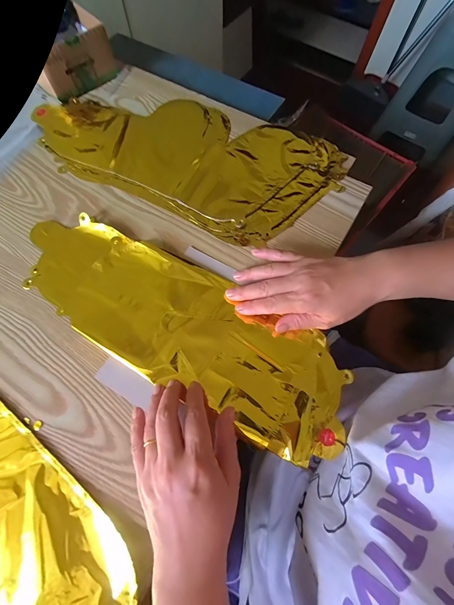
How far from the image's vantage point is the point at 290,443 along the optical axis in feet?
0.85

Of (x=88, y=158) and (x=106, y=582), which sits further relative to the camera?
(x=88, y=158)

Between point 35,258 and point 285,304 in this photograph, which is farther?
point 35,258

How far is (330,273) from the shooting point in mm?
274

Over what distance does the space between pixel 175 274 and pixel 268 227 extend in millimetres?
141

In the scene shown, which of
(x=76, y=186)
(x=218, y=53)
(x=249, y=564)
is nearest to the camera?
(x=249, y=564)

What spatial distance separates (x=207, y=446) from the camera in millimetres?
219

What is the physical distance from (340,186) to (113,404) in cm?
41.4

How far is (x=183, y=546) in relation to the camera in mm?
189

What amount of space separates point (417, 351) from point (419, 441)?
0.52 metres

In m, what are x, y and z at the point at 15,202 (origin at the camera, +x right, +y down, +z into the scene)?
(-0.307, -0.145, 0.384)

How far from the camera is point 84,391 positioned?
286 millimetres

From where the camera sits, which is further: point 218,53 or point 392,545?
point 218,53

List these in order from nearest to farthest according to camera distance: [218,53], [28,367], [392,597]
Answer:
[392,597] < [28,367] < [218,53]

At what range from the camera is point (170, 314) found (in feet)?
1.02

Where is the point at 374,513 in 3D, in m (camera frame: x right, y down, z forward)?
(0.105, 0.150, 0.188)

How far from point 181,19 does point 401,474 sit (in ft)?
5.14

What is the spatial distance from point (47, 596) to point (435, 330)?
0.74 metres

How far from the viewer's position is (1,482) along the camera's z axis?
25.2 cm

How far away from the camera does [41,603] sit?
21.9cm

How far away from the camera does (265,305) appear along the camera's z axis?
0.29 meters

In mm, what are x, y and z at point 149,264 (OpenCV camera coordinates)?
(-98, -48, 336)

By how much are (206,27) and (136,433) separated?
152.1 centimetres
